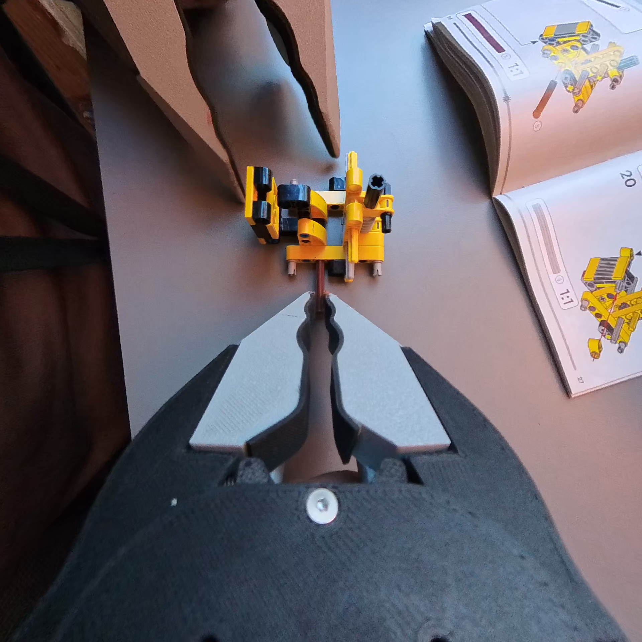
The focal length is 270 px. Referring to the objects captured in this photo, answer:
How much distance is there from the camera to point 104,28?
10.2 cm

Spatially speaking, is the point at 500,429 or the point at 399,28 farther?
the point at 399,28

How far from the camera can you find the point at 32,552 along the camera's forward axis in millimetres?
190

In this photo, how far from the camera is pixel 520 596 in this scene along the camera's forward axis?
4.0 centimetres

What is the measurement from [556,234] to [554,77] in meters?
0.08

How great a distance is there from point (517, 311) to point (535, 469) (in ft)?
0.28

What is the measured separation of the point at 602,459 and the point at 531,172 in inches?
6.38

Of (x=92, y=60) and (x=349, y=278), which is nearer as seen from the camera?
(x=349, y=278)

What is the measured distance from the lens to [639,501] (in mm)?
142

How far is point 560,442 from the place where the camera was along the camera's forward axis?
14.6 centimetres

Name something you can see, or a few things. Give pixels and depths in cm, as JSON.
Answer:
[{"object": "thin brown axle", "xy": [320, 281], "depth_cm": 15.1}, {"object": "open instruction booklet", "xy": [562, 194], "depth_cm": 15.2}]

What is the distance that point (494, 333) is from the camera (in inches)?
5.99

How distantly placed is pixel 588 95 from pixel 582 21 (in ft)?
0.15

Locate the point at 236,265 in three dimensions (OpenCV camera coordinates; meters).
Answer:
(-0.050, -0.033, 0.159)

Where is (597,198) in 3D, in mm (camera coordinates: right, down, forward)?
(155, -69, 151)

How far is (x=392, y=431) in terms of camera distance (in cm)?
6.7

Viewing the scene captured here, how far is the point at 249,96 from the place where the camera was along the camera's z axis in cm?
16.8
